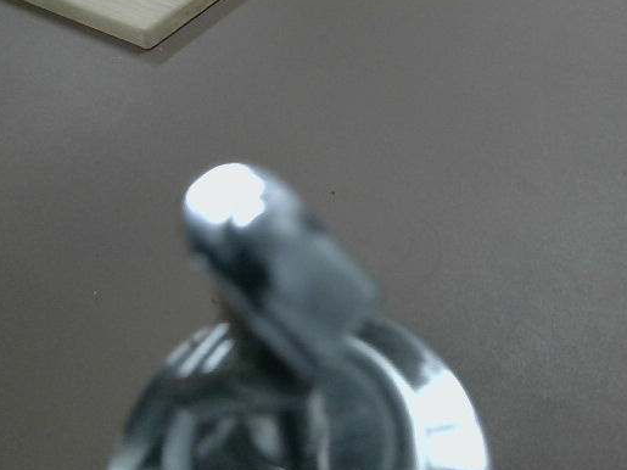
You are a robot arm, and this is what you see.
I'd like the distance from the camera to the surface at (x=268, y=146). I need it in metres. Answer: ~0.352 m
I want to know how far the surface at (x=35, y=45) is from the camera. I need it in metres. Answer: ~0.427 m
How far apart are the surface at (x=571, y=121) and the surface at (x=252, y=448) in real space, point to point (metres)? Answer: ~0.286 m
Which is further off, the surface at (x=597, y=297) or the surface at (x=571, y=121)? Answer: the surface at (x=571, y=121)
